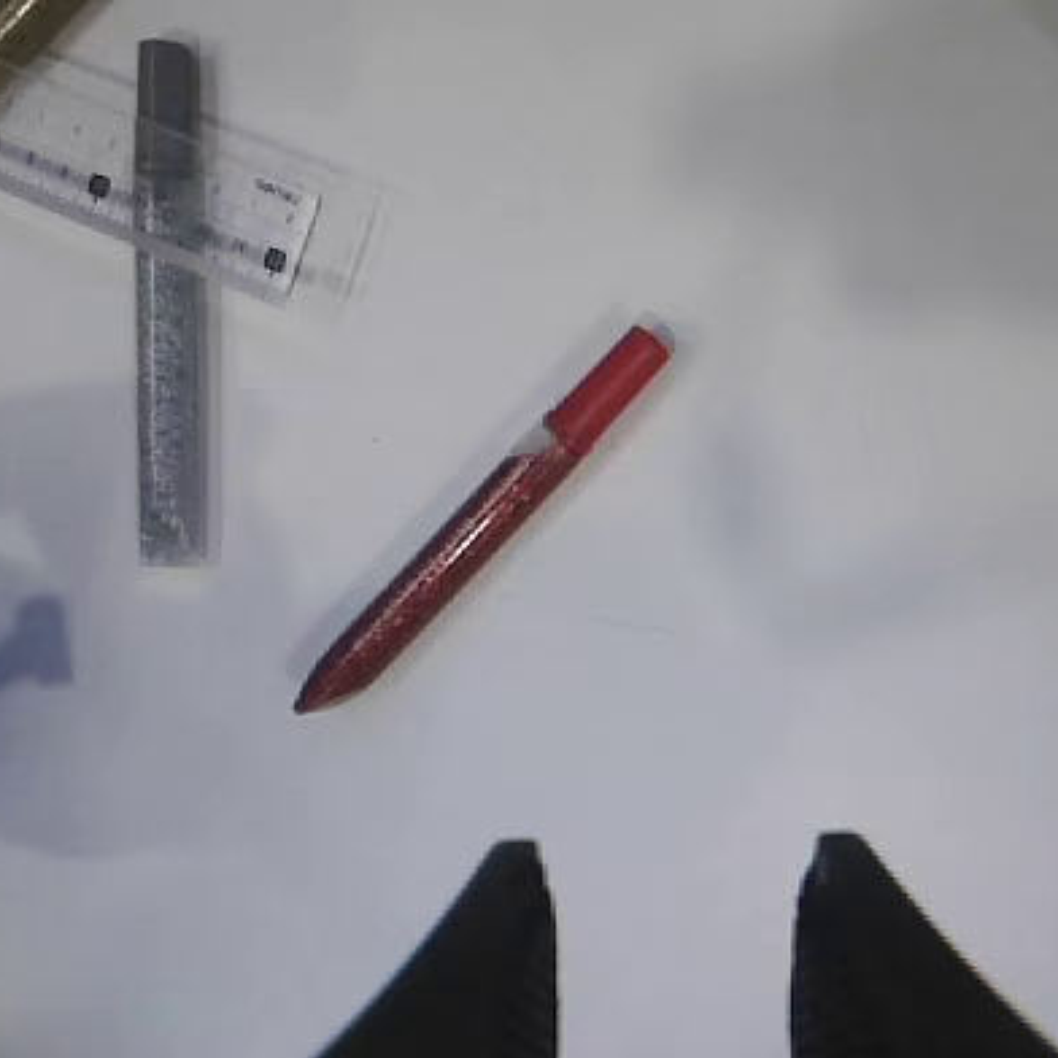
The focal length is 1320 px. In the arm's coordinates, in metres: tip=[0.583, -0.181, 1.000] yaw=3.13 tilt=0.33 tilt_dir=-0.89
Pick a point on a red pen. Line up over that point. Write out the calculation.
Red pen: pixel (473, 527)
Where the gripper would land: (832, 556)
Gap right in the picture ≈ -0.087 m
Gap up in the picture ≈ 0.006 m
Picture right, in the arm's axes = (cos(yaw), sin(yaw)) = (cos(3.13), sin(3.13)) = (-1.000, 0.012)
Picture up, in the arm's axes = (-sin(yaw), cos(yaw)) = (-0.012, -1.000)
Move = gap right * picture right + gap up * picture up = -0.087 * (-1.000, 0.012) + 0.006 * (-0.012, -1.000) = (0.087, -0.007) m
Target = tip + move = (0.583, -0.181) + (0.087, -0.007) = (0.670, -0.188) m
Length of the move = sqrt(0.087^2 + (-0.007)^2) = 0.087 m
Already lined up (within 0.02 m)? 0.087 >= 0.02, so no
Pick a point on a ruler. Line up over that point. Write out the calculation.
Ruler: pixel (85, 163)
Where the gripper would land: (832, 556)
Gap right in the picture ≈ -0.194 m
Gap up in the picture ≈ 0.097 m
Picture right, in the arm's axes = (cos(yaw), sin(yaw)) = (cos(3.13), sin(3.13)) = (-1.000, 0.012)
Picture up, in the arm's axes = (-sin(yaw), cos(yaw)) = (-0.012, -1.000)
Move = gap right * picture right + gap up * picture up = -0.194 * (-1.000, 0.012) + 0.097 * (-0.012, -1.000) = (0.193, -0.099) m
Target = tip + move = (0.583, -0.181) + (0.193, -0.099) = (0.776, -0.280) m
Length of the move = sqrt(0.193^2 + (-0.099)^2) = 0.217 m
Already lined up (within 0.02 m)? 0.217 >= 0.02, so no
